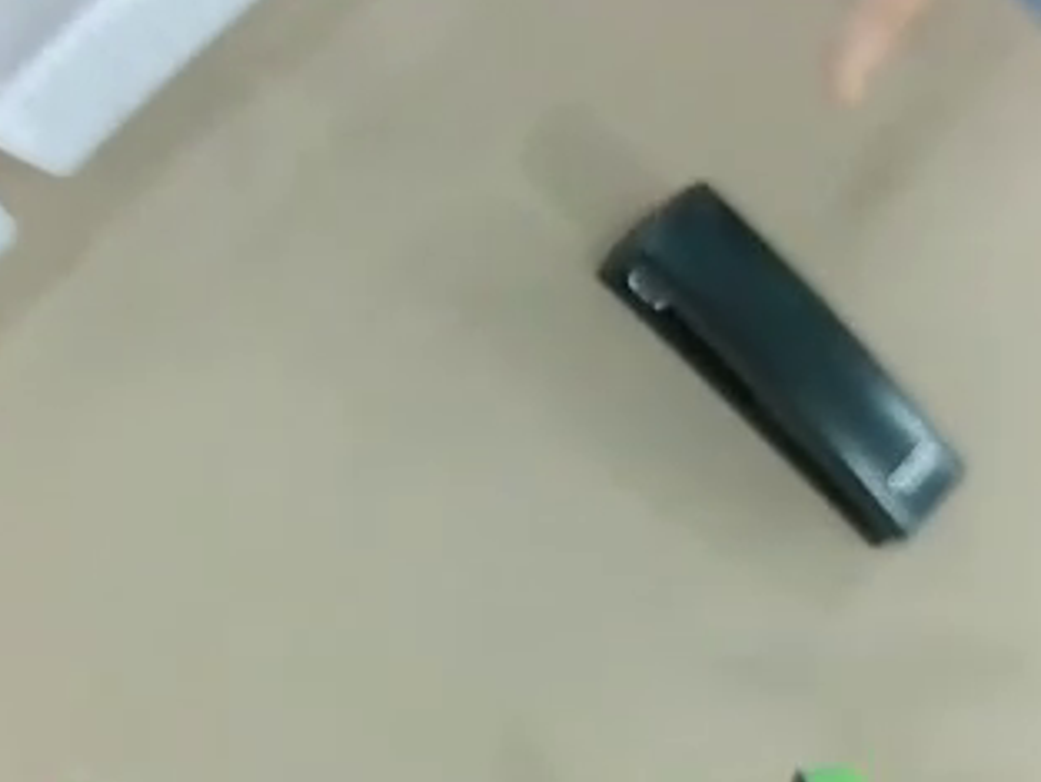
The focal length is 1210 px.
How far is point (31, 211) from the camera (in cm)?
37.9
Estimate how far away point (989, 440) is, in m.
0.348
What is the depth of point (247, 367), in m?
0.368
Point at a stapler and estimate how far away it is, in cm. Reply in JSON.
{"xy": [776, 361], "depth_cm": 30.9}
